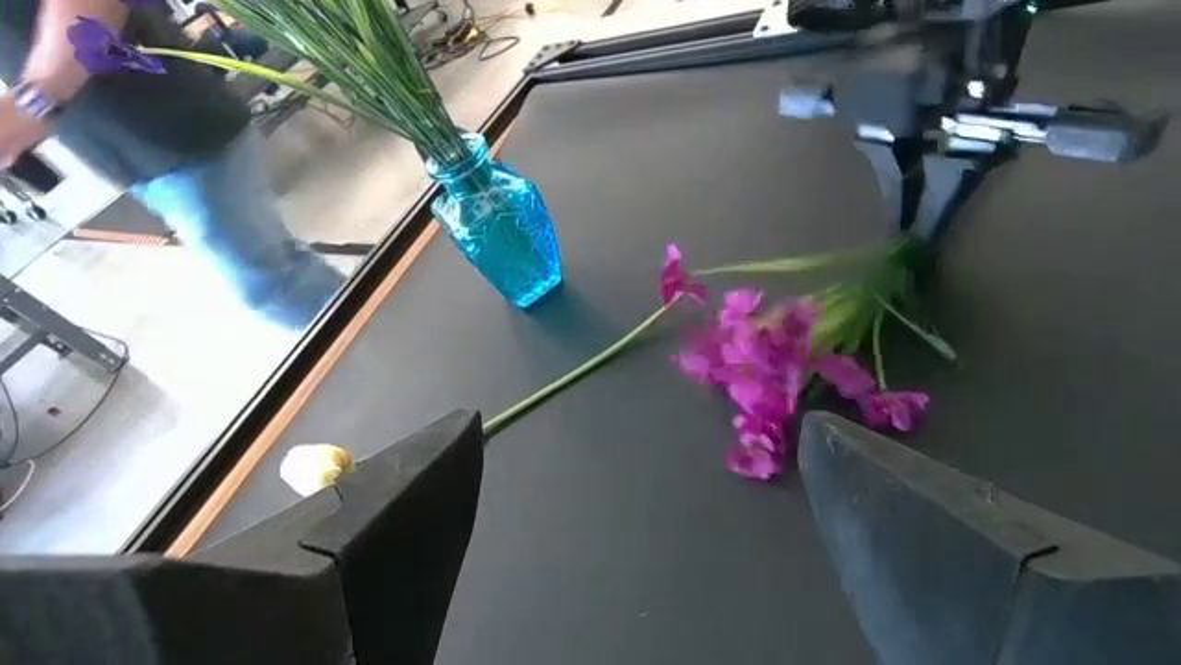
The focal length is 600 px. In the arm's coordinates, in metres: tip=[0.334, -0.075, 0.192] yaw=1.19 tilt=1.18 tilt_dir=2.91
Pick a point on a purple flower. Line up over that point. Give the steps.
Purple flower: at (678, 285)
Spot straight below the gripper: below the picture
Error right in the picture ≈ -0.017 m
Error up in the picture ≈ 0.276 m
Picture right, in the arm's axes = (cos(yaw), sin(yaw)) = (cos(1.19), sin(1.19)) = (0.372, 0.928)
Picture up, in the arm's axes = (-sin(yaw), cos(yaw)) = (-0.928, 0.372)
Move = error right × picture right + error up × picture up = -0.017 × (0.372, 0.928) + 0.276 × (-0.928, 0.372) = (-0.262, 0.087) m
Goal = tip + move = (0.334, -0.075) + (-0.262, 0.087) = (0.072, 0.012) m
Length of the move = √((-0.262)² + 0.087²) = 0.276 m
Lined up already (within 0.02 m)? 0.276 ≥ 0.02, so no
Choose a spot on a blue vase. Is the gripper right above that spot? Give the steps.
Blue vase: at (489, 211)
Spot straight below the gripper: below the picture
Error right in the picture ≈ -0.128 m
Error up in the picture ≈ 0.302 m
Picture right, in the arm's axes = (cos(yaw), sin(yaw)) = (cos(1.19), sin(1.19)) = (0.372, 0.928)
Picture up, in the arm's axes = (-sin(yaw), cos(yaw)) = (-0.928, 0.372)
Move = error right × picture right + error up × picture up = -0.128 × (0.372, 0.928) + 0.302 × (-0.928, 0.372) = (-0.328, -0.006) m
Goal = tip + move = (0.334, -0.075) + (-0.328, -0.006) = (0.006, -0.081) m
Length of the move = √((-0.328)² + (-0.006)²) = 0.328 m
Lined up (within 0.02 m)? 0.328 ≥ 0.02, so no
